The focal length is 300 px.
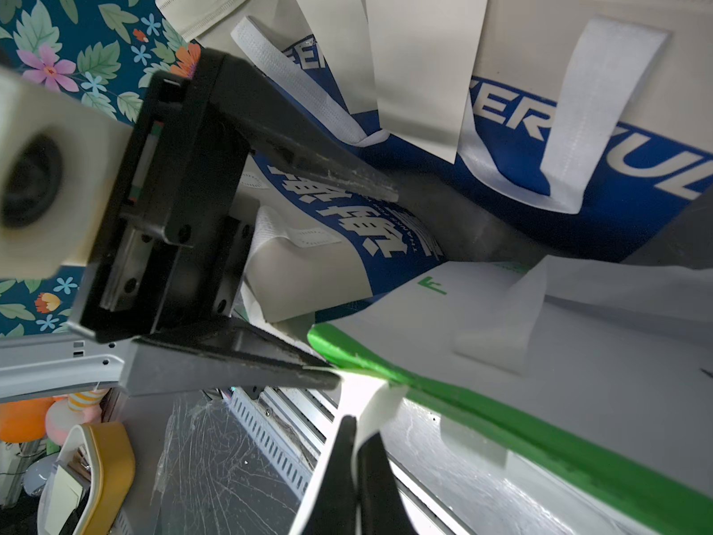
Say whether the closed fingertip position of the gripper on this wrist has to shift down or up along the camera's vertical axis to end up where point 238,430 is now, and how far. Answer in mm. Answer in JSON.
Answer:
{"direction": "down", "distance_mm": 197}

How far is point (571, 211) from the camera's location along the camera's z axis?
7.43 inches

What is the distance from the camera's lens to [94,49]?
19.25 inches

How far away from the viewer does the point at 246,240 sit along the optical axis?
0.494 feet

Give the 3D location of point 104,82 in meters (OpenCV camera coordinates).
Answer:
(-0.447, -0.305, 0.513)

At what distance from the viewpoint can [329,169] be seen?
118mm

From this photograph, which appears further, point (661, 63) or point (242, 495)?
point (242, 495)

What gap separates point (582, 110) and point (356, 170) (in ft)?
0.345

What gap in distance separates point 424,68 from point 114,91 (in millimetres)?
622

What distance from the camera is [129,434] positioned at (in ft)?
2.150

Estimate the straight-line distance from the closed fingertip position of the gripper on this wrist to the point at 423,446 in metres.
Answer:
0.291

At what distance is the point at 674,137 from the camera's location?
5.04 inches

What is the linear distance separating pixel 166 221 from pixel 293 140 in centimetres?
5.2

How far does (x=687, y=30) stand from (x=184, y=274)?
19.6 centimetres

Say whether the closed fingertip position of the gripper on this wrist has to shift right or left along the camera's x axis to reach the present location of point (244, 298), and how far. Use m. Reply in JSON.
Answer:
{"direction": "left", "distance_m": 0.056}

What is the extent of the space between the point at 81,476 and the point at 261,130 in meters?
0.827

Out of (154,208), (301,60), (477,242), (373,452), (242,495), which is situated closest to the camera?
(373,452)

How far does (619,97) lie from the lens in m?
0.119

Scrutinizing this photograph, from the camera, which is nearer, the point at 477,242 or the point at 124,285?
the point at 124,285

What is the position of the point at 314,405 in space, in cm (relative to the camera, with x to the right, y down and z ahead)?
(-5.8, 17.9, 42.0)

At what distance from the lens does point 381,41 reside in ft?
0.608

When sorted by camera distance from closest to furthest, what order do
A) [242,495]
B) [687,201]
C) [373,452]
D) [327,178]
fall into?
[373,452] → [327,178] → [687,201] → [242,495]

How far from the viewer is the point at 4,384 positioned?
0.294 meters

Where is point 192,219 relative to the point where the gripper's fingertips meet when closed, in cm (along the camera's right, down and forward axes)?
(-6.1, -6.6, 1.6)

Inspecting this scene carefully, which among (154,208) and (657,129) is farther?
(657,129)

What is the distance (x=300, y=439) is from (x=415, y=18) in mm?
449

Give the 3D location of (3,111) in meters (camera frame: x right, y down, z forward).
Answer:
(-0.070, -0.029, 0.058)
